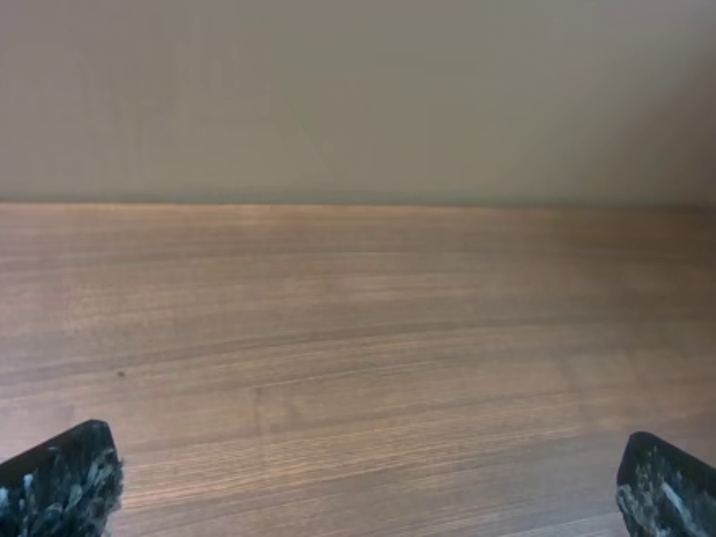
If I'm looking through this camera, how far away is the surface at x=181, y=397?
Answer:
about 0.511 m
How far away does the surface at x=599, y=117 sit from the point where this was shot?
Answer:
about 0.769 m
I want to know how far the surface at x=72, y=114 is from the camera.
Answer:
about 0.582 m
